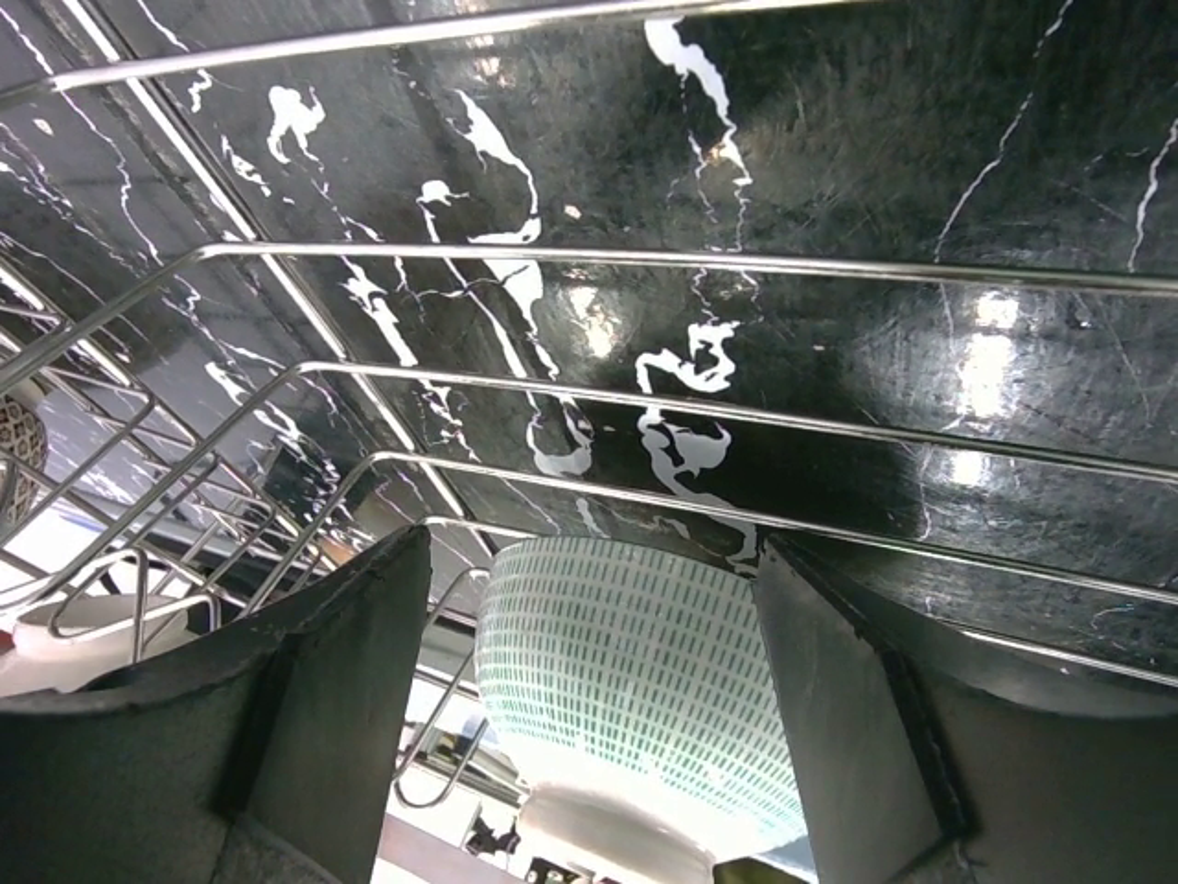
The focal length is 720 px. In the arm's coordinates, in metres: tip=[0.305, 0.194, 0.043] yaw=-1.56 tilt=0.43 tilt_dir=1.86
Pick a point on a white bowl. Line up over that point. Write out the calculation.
White bowl: pixel (623, 667)
Where the gripper would land: (651, 411)
Gap right in the picture: about 0.015 m (measured in the arm's xy plane; from this camera angle, the point appears left of the landing spot)
Gap up in the picture: about -0.015 m
Picture right, in the arm's axes = (cos(yaw), sin(yaw)) = (cos(-1.56), sin(-1.56)) = (0.011, -1.000)
Picture up, in the arm's axes = (-sin(yaw), cos(yaw)) = (1.000, 0.011)
Move = gap right * picture right + gap up * picture up = 0.015 * (0.011, -1.000) + (-0.015) * (1.000, 0.011) = (-0.015, -0.015) m
Goal = tip + move = (0.305, 0.194) + (-0.015, -0.015) = (0.290, 0.179) m
Length of the move = sqrt((-0.015)^2 + (-0.015)^2) = 0.021 m
Lined up before moving (within 0.02 m)? 0.021 >= 0.02, so no
